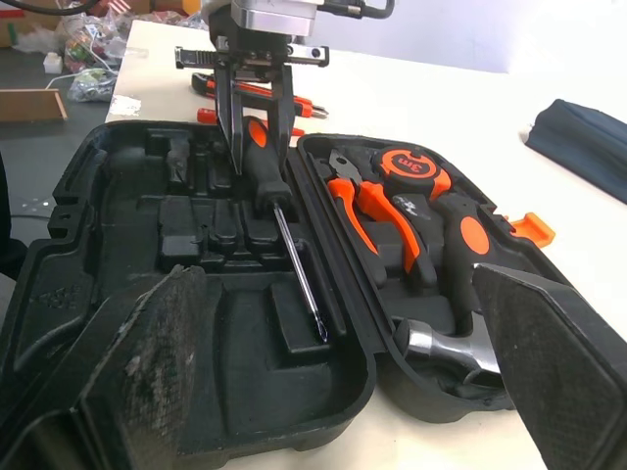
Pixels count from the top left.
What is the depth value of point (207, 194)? About 27.7 cm.
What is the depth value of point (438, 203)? About 29.3 cm.
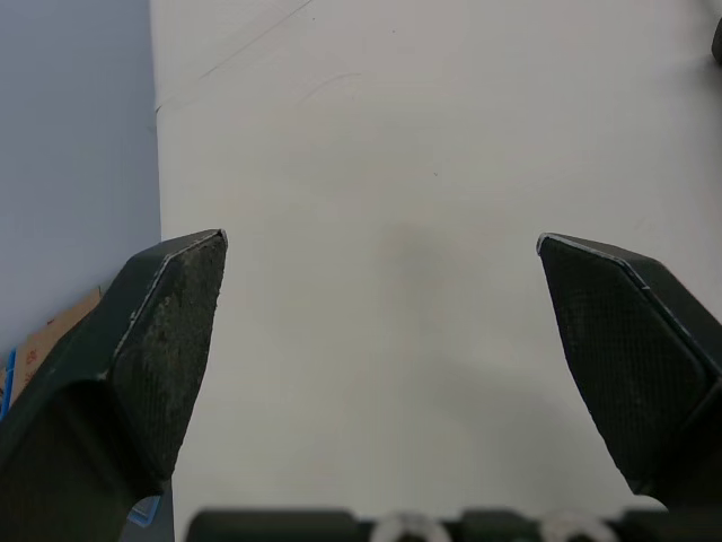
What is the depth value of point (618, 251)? About 7.8 cm.
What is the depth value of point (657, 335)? About 6.2 cm.
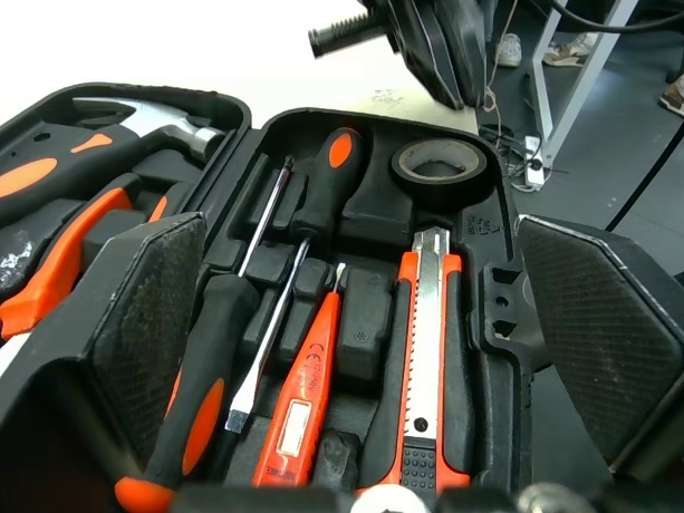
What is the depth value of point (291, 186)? About 23.9 cm.
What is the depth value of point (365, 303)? About 18.5 cm.
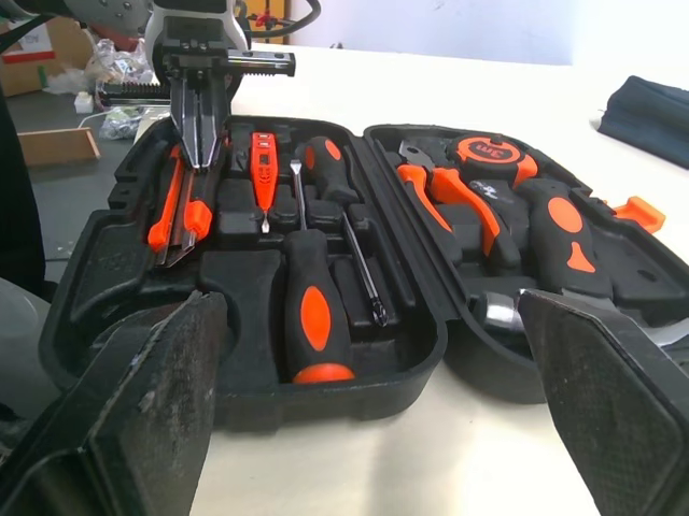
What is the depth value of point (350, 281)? About 20.8 cm.
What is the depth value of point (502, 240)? About 23.9 cm.
